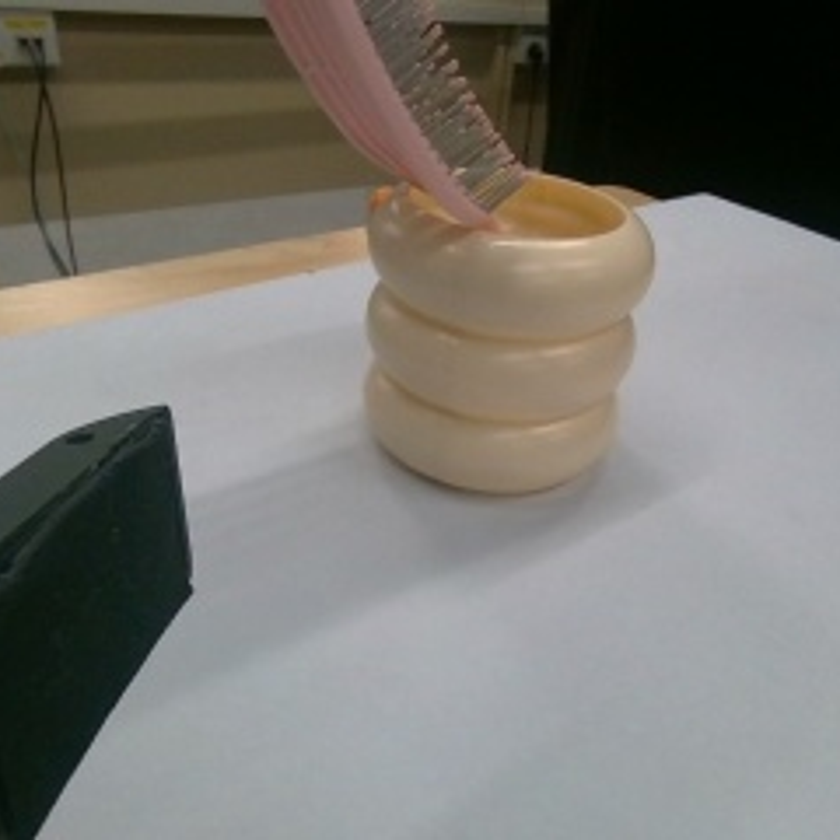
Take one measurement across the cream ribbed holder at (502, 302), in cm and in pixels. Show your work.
Physical size: about 9.5 cm
Edge pixels: (370, 331), (632, 336)
Size in pixels = sqrt((632 - 370)^2 + (336 - 331)^2) = 262 px
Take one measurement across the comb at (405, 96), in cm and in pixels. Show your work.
Physical size: about 3.9 cm
Edge pixels: (346, 134), (455, 65)
Size in pixels = sqrt((455 - 346)^2 + (134 - 65)^2) = 129 px
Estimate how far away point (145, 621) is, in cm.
8.1
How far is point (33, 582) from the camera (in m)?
0.063
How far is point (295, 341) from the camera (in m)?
0.379
